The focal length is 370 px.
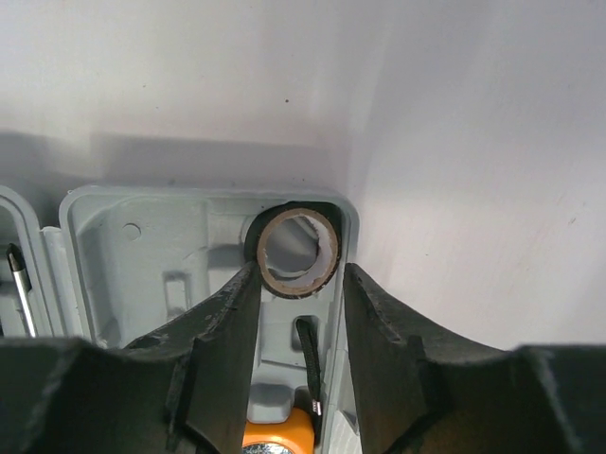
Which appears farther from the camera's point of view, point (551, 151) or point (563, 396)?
point (551, 151)

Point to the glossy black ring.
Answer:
[296, 248]

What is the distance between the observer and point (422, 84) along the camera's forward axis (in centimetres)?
16.3

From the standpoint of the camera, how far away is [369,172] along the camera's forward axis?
177 mm

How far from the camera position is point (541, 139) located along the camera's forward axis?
17.9 cm

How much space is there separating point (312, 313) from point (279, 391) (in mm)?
52

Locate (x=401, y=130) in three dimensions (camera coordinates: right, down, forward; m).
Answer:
(0.044, -0.044, 0.170)

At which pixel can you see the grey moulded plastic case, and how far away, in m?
(96, 202), 0.154 m

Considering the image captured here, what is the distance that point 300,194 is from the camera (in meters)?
0.158

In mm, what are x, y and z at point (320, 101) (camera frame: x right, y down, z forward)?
(6, -55, 162)

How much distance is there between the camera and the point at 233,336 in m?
0.086

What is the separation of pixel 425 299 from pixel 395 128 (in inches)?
3.92

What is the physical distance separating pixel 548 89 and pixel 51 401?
207 millimetres

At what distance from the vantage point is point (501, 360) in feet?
0.125

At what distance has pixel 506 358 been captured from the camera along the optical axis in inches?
1.46

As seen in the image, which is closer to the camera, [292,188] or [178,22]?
[178,22]

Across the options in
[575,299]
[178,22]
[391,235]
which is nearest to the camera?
[178,22]

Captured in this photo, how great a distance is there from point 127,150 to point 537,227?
21.0 cm

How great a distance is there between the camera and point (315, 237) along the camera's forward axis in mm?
172
